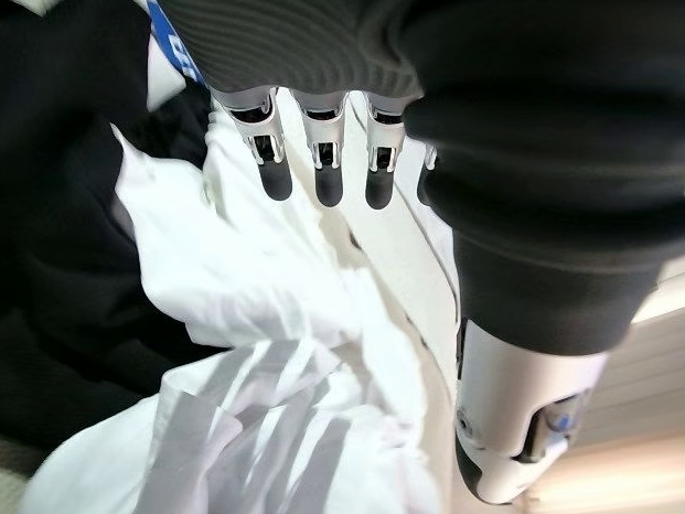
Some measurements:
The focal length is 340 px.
How far into the scene is point <481, 128>, counting from the camera?
4.7 cm
How far into the scene is point <257, 63>, counting from the camera?
8.2 cm
How far into the scene is point <574, 59>, counting from the camera?
3.8 cm
How far into the scene is point <196, 325>, counting from the camera?
21.7 cm
How far into the scene is point <200, 333>, counting from the camera?
22.0 cm
